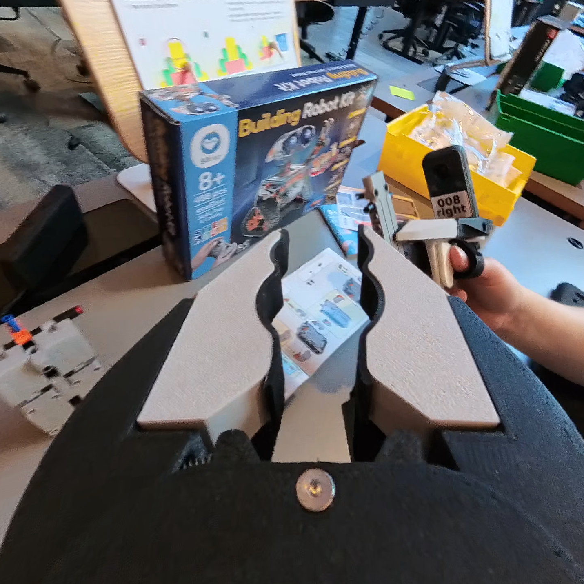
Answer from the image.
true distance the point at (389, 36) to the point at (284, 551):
5.651 m
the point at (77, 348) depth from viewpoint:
0.282 m
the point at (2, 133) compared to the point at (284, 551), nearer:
the point at (284, 551)
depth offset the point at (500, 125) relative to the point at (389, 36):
-3.396 m
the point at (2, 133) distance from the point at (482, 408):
2.271 m
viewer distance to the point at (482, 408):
0.064 m
